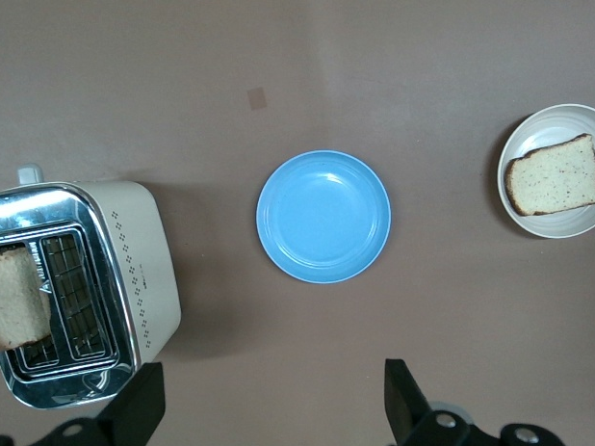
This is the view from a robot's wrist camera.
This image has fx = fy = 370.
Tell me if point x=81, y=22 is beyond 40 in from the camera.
No
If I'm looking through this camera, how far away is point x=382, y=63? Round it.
22 in
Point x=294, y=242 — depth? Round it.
23 in
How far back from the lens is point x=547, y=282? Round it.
23 in
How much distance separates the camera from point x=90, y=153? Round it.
22 in
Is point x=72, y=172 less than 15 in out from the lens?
No
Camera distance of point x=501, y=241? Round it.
23 in
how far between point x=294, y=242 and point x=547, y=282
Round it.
16 in
